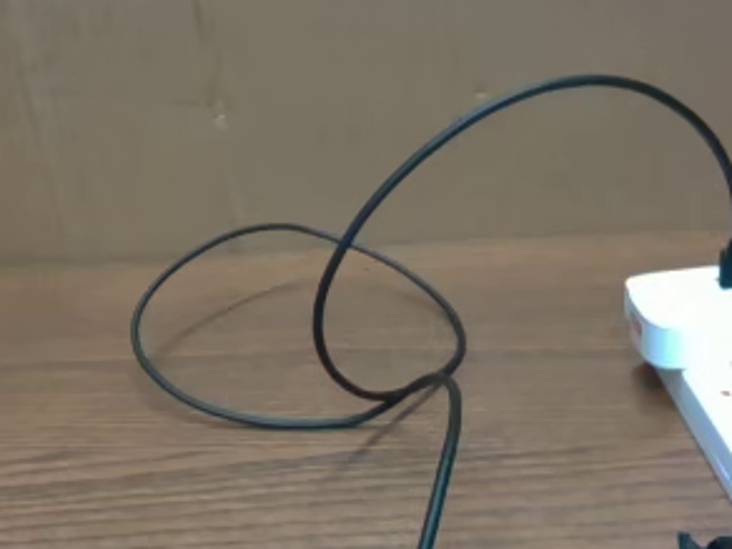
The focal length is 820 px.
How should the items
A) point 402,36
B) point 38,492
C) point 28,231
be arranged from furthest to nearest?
point 28,231, point 402,36, point 38,492

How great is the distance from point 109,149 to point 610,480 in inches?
17.55

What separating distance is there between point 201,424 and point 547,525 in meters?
0.191

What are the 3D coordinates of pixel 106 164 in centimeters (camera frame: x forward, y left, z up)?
(63.5, 20.7, 8.8)

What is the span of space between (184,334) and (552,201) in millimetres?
286

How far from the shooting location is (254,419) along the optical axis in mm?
435

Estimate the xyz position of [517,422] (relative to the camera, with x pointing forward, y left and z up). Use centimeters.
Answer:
(41.9, -7.6, -7.5)

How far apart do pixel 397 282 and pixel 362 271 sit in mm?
32

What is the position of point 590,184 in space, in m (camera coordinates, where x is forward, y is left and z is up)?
(0.607, -0.162, 0.066)

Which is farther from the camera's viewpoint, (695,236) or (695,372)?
(695,236)

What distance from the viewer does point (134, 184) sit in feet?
2.099

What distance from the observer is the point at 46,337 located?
552 millimetres

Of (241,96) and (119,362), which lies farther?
(241,96)

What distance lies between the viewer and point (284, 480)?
0.394 meters

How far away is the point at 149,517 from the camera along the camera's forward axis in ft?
1.234

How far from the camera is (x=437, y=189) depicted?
2.028 feet

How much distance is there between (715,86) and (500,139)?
0.145 meters

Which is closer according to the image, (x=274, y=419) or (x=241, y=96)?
(x=274, y=419)

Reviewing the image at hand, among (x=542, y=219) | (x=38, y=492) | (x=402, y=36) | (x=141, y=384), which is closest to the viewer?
(x=38, y=492)

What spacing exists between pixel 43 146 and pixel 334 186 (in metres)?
0.236

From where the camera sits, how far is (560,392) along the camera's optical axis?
0.441 meters

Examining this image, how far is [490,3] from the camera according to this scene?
55.7cm

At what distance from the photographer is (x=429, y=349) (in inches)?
19.29
